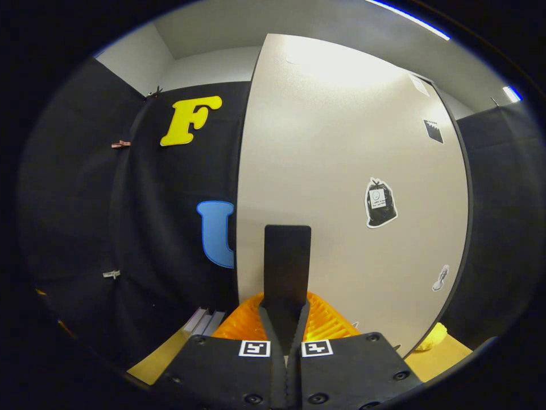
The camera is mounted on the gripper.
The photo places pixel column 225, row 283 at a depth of sixty-two centimetres.
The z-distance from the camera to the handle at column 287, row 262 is twelve centimetres.
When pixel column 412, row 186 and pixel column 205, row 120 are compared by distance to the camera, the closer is pixel column 412, row 186.
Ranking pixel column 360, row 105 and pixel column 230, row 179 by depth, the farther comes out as pixel column 230, row 179.
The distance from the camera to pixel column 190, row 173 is sixty-seven centimetres.
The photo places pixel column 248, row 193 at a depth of sixteen centimetres.
